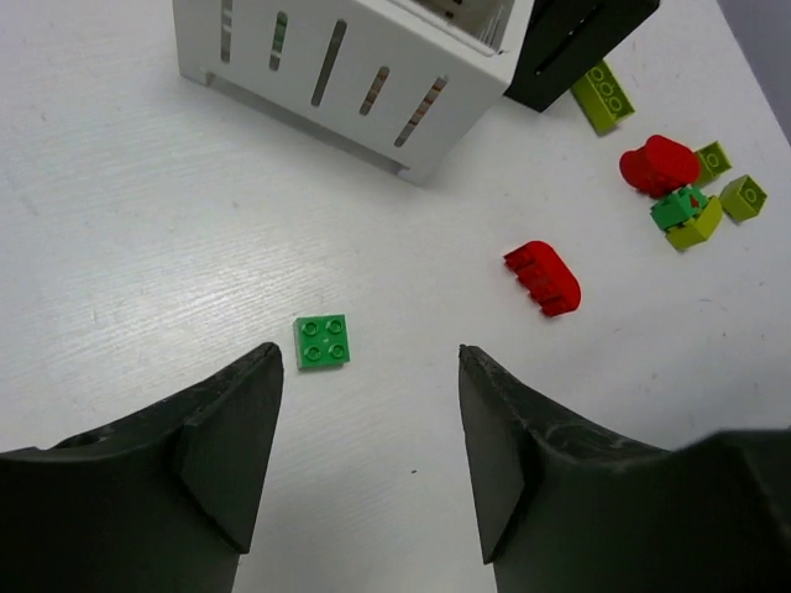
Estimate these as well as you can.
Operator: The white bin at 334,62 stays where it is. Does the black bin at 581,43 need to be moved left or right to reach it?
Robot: left
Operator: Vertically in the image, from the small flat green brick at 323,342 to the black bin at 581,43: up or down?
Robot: up
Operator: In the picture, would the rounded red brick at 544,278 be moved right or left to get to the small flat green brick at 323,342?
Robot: left
